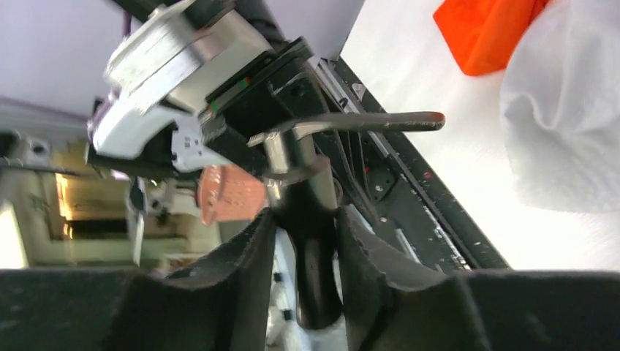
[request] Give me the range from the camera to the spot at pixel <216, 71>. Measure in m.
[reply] 0.167 meters
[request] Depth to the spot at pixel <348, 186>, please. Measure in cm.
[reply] 20.6 centimeters
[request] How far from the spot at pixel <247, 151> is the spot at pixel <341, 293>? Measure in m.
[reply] 0.097 meters
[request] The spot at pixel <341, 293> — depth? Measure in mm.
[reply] 144 millimeters
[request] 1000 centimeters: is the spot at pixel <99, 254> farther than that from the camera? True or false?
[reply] false
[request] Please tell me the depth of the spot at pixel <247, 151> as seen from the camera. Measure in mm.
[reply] 189 millimeters
